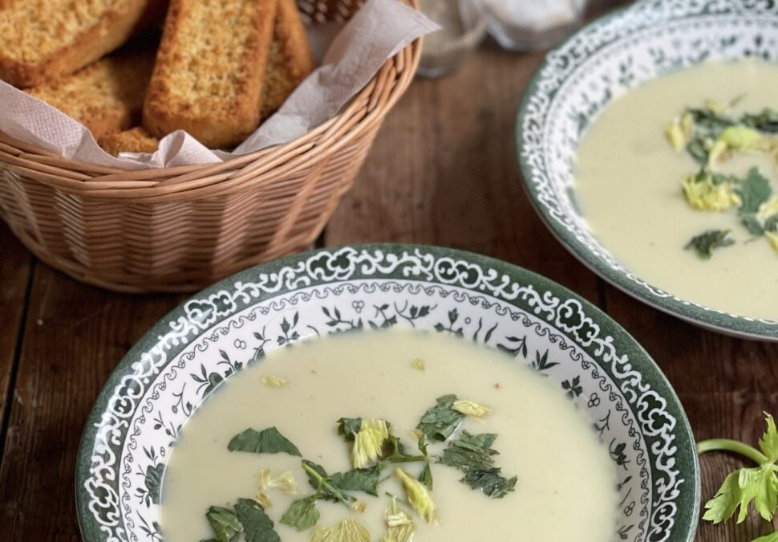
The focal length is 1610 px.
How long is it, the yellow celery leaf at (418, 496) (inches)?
~0.9 in
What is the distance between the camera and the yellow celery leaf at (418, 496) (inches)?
~22.7 in
